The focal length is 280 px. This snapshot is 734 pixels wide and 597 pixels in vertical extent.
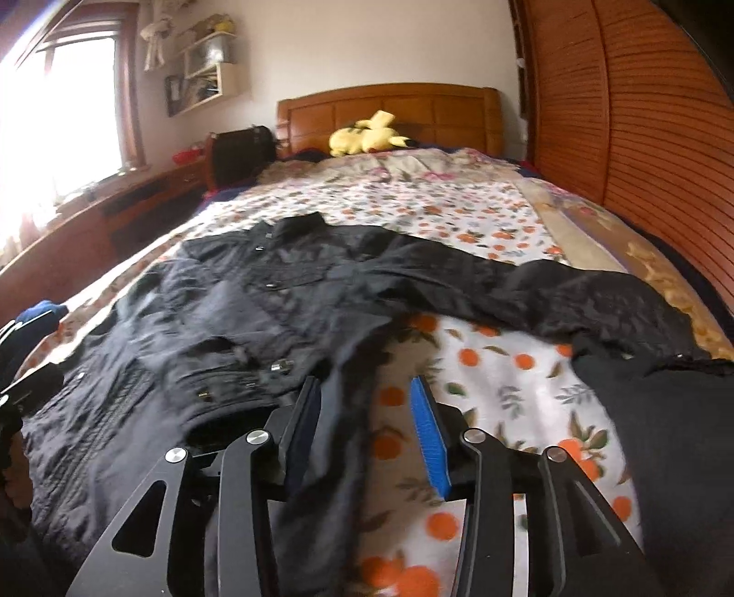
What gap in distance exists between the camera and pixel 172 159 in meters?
1.524

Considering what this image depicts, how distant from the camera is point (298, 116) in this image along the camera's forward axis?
1520mm

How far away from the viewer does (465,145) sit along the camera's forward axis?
4.668 ft

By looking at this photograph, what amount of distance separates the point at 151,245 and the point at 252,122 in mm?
1495

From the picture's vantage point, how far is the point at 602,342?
0.191 meters

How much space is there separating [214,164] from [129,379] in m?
1.249

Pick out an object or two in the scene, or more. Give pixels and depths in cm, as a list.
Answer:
- floral bedspread (459,216): 57.0 cm

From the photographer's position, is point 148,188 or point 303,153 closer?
point 148,188

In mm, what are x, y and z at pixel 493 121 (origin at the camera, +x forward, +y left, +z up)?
(1320, -784, 1178)

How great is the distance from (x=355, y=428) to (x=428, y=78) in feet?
6.479

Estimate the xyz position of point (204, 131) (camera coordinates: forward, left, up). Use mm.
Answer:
(1674, 1332, 1480)

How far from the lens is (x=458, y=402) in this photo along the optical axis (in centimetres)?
20.8

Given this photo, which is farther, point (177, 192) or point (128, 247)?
point (177, 192)

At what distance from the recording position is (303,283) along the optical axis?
0.363m

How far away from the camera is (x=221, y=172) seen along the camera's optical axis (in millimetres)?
1150

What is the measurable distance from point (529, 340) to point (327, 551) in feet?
0.828

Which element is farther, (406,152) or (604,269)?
(406,152)

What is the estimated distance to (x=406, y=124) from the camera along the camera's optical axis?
143.4 cm
